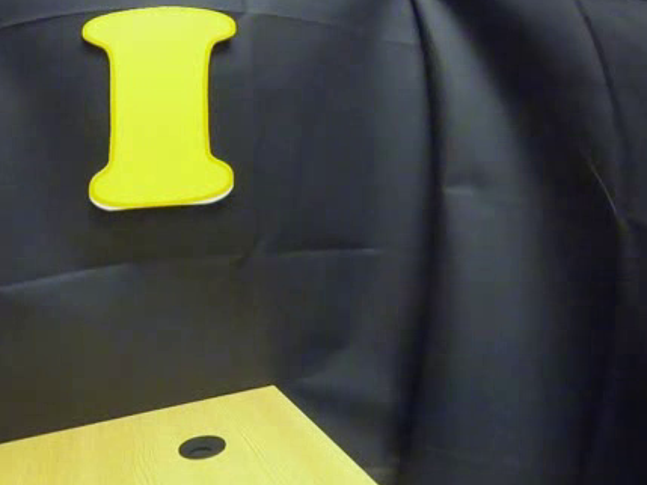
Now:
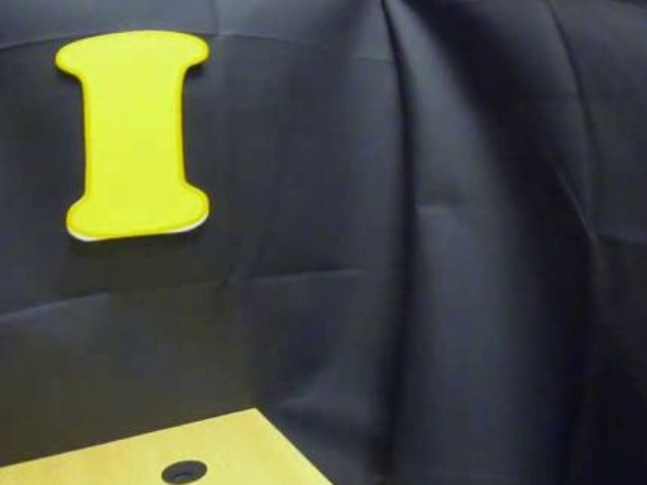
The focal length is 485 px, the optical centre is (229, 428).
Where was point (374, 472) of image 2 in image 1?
[393, 453]
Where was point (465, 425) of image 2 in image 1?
[486, 408]
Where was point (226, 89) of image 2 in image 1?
[253, 66]
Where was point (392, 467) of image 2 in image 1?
[412, 449]
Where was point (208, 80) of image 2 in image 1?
[235, 56]
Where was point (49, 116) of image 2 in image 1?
[73, 88]
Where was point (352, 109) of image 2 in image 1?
[378, 88]
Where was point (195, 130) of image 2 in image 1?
[221, 104]
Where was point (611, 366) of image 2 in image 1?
[635, 352]
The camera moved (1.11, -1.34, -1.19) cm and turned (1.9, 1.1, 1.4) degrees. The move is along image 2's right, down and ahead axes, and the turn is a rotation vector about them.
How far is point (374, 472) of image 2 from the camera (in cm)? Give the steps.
Same point in image 1: (393, 453)
Lens distortion: too large to triangulate
Depth by eye ≈ 72.2 cm
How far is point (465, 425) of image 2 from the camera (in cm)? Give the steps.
Same point in image 1: (486, 408)
Lens distortion: too large to triangulate
Depth by eye ≈ 57.7 cm
